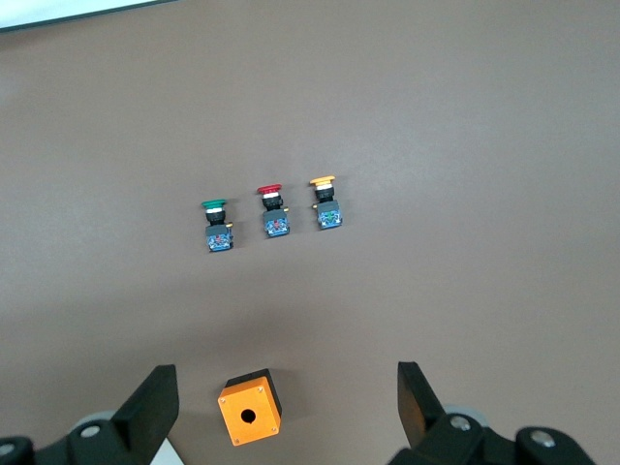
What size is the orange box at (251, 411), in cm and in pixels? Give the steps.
True size ≈ 9.7 cm
Opposite edges: (240, 376), (260, 438)
Apparent size = √((260 − 240)² + (438 − 376)²) = 65 px
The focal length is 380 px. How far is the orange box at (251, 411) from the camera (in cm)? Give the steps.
Depth = focal length × true size / apparent size = 380 × 9.7 / 65 = 56.7 cm
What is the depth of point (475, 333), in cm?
60.3
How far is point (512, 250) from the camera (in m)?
0.594
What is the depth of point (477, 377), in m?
0.607
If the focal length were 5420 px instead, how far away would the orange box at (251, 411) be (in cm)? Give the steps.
Depth = focal length × true size / apparent size = 5420 × 9.7 / 65 = 808.8 cm
